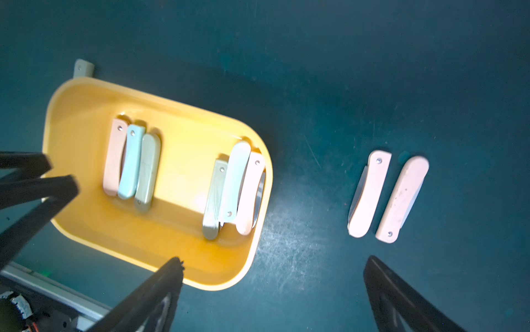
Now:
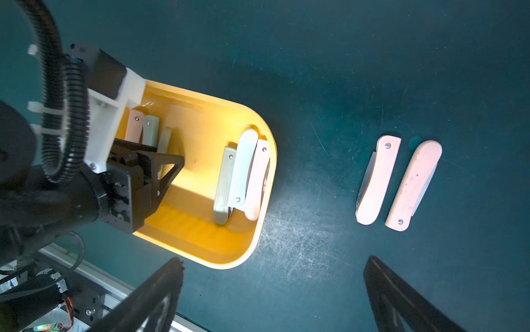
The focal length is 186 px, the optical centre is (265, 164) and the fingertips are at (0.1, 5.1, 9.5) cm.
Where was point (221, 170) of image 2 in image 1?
[211, 183]
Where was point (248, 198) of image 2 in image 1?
[240, 212]
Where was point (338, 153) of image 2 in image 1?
[331, 166]
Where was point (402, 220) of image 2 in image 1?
[391, 232]
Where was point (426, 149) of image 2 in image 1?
[414, 165]
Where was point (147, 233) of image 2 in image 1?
[125, 252]
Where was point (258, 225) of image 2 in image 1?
[254, 241]
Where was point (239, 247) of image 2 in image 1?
[232, 264]
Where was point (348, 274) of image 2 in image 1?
[339, 285]
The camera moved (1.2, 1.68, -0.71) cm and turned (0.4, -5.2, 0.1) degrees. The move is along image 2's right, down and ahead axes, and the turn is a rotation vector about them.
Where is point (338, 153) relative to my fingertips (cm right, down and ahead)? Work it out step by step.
Match in image 1: (331, 166)
Lens distortion: small
Corrected for the turn = (331, 166) rotated by (-0.4, 5.2, -0.1) degrees = (351, 167)
Parallax in y = 167 − 153 = 14 px
Pixels from centre = 167 − 164 = 3 px
Depth = (focal length × move down − pixels from centre × move ahead) ÷ parallax = (186 × 1.68 − 3 × (-0.71)) ÷ 14 = (312.48 − (-2.13)) ÷ 14 = 314.61 ÷ 14 = 22.5 cm
Right of the camera = (x − centre x) × depth ÷ focal length = (338 − 265) × 22.5 ÷ 186 = 8.8 cm
Down from the camera = (y − centre y) × depth ÷ focal length = (153 − 164) × 22.5 ÷ 186 = -1.3 cm
Offset = (right, down, depth) − fingertips = (8.8, -1.3, 22.5) − (0.1, 5.1, 9.5) = (8.7, -6.4, 13.0) cm
Would closing now pinch that exact spot? no
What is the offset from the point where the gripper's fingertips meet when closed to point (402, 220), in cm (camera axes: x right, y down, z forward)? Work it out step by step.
Match in image 1: (391, 232)
Lens distortion: small
Corrected for the turn = (391, 232) rotated by (-0.4, 5.2, -0.1) degrees = (418, 238)
Parallax in y = 238 − 220 = 18 px
Pixels from centre = 238 − 164 = 74 px
Depth = (focal length × move down − pixels from centre × move ahead) ÷ parallax = (186 × 1.68 − 74 × (-0.71)) ÷ 18 = (312.48 − (-52.54)) ÷ 18 = 365.02 ÷ 18 = 20.3 cm
Right of the camera ≈ 15.0 cm
Down from the camera ≈ 5.7 cm
Offset = (right, down, depth) − fingertips = (15.0, 5.7, 20.3) − (0.1, 5.1, 9.5) = (14.9, 0.6, 10.8) cm
Would closing now pinch that exact spot? no
